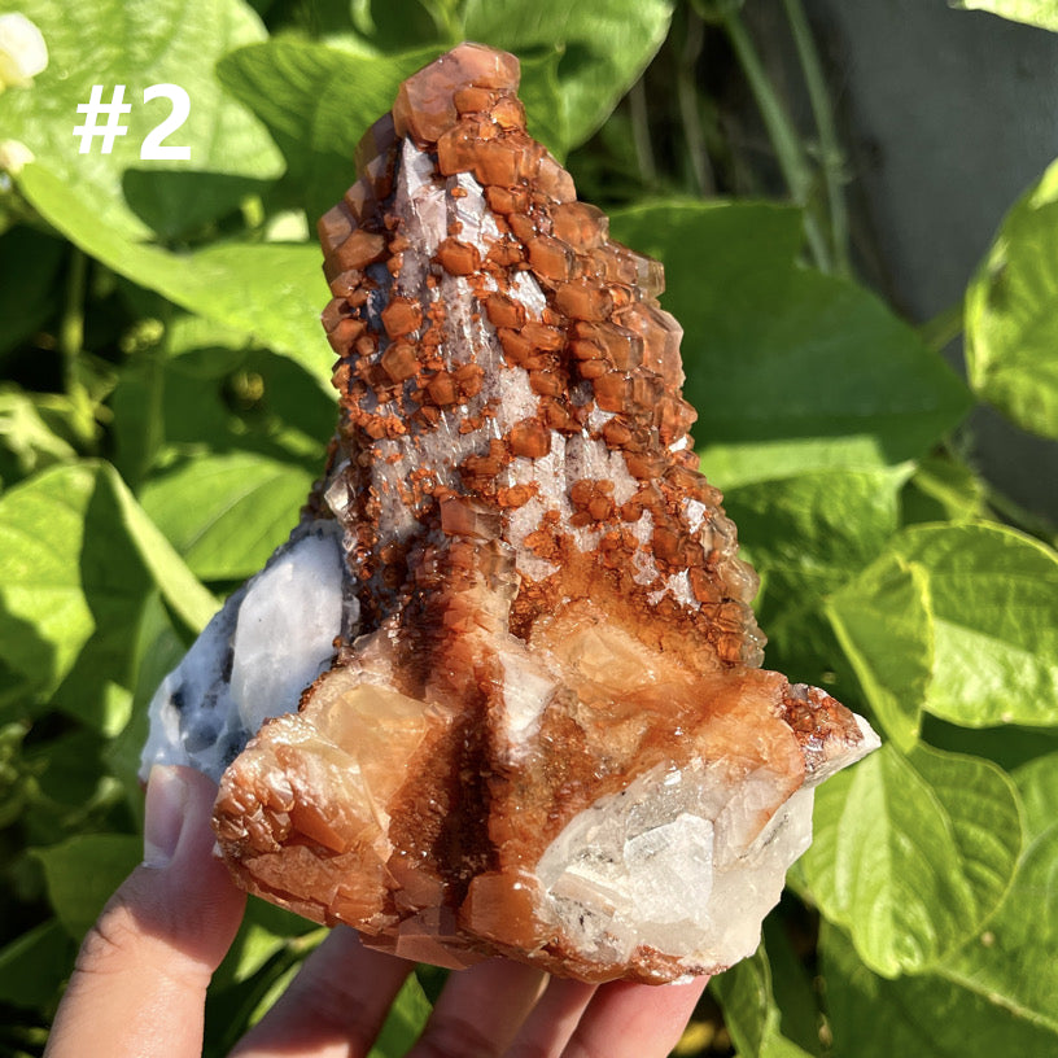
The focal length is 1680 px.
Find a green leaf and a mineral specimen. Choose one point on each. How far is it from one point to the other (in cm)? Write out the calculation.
Green leaf: at (788, 349), depth ~ 34.7 cm
Mineral specimen: at (501, 595), depth ~ 24.6 cm
Offset across the image ~ 7.4 cm
Depth offset = 34.7 - 24.6 = 10.1 cm
Distance = sqrt(offset across the image**2 + depth offset**2) = sqrt(7.4**2 + 10.1**2) = 12.5 cm
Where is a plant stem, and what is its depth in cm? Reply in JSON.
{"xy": [779, 135], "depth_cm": 42.4}
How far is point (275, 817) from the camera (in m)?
0.236
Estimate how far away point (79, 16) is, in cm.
33.9
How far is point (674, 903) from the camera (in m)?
0.242
